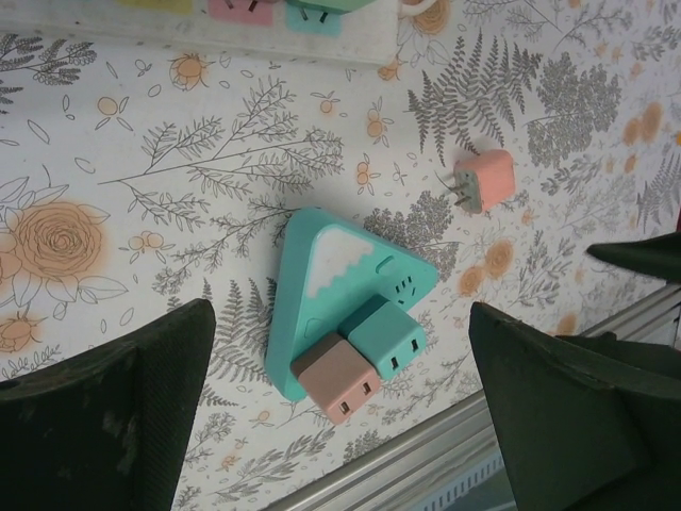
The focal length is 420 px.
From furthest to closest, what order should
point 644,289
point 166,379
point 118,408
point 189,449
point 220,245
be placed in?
point 644,289
point 189,449
point 220,245
point 166,379
point 118,408

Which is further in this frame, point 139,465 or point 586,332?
point 586,332

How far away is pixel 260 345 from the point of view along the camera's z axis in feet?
1.00

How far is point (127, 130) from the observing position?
0.23m

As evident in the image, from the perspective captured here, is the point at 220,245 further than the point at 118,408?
Yes

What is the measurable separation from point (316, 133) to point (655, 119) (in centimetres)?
46.4

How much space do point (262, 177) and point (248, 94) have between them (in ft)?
0.17

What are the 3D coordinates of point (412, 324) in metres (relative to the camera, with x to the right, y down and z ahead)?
(0.049, 0.044, 0.270)

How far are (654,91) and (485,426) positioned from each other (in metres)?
0.44

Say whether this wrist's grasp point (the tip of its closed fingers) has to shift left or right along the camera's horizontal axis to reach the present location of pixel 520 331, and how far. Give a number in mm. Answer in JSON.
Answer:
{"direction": "right", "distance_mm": 47}

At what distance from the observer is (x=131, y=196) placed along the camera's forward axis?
0.24 meters

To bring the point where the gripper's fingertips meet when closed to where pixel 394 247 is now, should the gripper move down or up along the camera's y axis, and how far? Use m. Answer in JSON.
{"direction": "up", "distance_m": 0.025}

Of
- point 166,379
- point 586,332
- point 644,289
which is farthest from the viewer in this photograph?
point 644,289

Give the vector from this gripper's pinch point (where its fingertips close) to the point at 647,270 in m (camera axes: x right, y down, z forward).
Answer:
(0.134, -0.012, 0.030)

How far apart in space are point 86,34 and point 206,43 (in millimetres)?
54

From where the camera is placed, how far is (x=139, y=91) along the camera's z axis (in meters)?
0.23

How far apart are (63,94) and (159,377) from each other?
7.10 inches

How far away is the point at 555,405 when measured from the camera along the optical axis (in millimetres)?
87

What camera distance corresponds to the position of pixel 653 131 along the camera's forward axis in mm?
505

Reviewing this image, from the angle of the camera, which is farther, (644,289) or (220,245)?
(644,289)

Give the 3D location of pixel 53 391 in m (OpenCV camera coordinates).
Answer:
(-0.047, 0.023, 0.069)

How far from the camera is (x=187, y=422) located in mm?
124

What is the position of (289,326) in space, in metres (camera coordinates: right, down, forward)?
(-0.031, 0.046, 0.274)

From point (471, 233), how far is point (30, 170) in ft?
1.10

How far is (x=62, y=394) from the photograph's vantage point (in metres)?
0.07

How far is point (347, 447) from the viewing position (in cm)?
37.7

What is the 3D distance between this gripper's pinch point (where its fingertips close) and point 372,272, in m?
0.14
